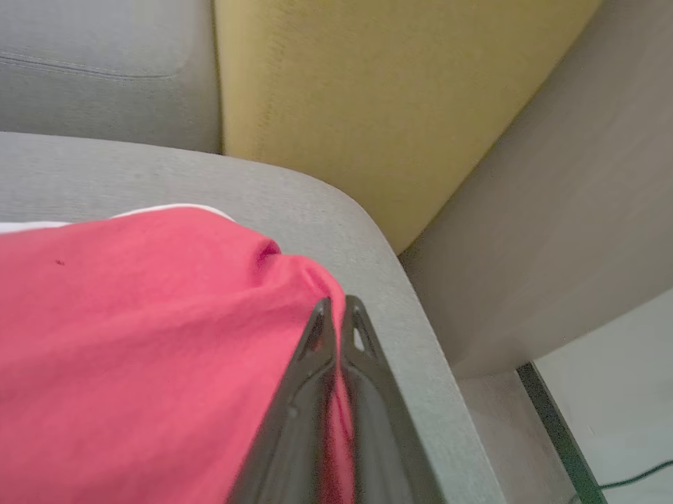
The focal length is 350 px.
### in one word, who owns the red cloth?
can't tell from a photo

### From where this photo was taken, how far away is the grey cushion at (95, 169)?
22.9 centimeters

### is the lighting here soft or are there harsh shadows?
soft, no harsh shadows

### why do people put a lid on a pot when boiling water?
it keeps the heat in so the water boils faster.

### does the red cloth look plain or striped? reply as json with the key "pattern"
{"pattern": "plain"}

